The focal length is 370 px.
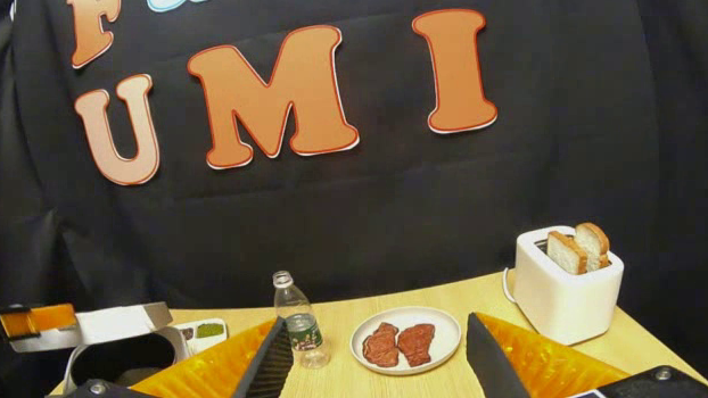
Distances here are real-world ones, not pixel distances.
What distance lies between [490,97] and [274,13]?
1.729 feet

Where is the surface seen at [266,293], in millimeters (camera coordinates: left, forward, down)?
(231, 927, 289)

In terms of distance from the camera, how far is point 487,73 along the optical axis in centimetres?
72.0

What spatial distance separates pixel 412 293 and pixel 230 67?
0.705 metres

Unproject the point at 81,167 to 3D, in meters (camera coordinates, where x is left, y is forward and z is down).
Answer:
(0.820, 0.872, -0.077)

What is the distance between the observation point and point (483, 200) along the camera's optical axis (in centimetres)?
81.2

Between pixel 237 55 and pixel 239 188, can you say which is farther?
pixel 239 188

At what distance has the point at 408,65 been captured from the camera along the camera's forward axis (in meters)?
0.725

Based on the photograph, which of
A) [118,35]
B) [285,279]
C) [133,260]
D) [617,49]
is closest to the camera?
[285,279]

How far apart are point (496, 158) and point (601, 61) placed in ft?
1.293

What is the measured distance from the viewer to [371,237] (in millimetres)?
852

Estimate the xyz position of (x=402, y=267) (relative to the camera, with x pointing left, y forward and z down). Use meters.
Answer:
(-0.116, 0.873, 0.192)

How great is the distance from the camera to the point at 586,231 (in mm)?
488

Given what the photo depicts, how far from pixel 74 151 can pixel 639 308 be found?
1787 millimetres

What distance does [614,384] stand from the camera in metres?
0.067

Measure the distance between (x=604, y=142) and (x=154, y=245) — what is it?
1230mm

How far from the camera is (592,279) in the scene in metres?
0.430

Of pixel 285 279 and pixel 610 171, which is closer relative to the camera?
pixel 285 279

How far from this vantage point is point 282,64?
0.728m

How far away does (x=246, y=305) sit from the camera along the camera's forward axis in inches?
37.43

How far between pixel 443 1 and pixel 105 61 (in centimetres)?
87.9

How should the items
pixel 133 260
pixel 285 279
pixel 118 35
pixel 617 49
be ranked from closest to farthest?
pixel 285 279 → pixel 617 49 → pixel 118 35 → pixel 133 260
